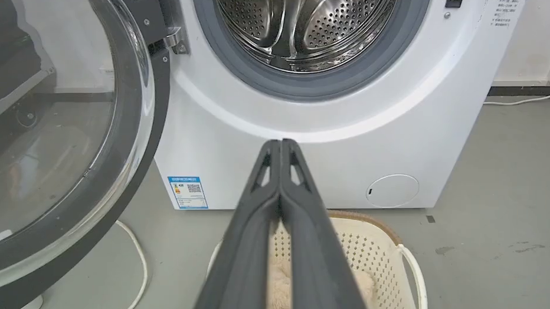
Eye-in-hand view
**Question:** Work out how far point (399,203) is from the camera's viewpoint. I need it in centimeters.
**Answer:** 65.2 cm

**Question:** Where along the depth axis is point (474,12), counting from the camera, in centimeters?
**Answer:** 37.9 cm

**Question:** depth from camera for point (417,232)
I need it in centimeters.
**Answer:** 65.0 cm

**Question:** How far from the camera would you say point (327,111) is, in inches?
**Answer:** 20.1 in

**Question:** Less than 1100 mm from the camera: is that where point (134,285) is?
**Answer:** Yes

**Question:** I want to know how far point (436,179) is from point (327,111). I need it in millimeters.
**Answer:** 291 mm

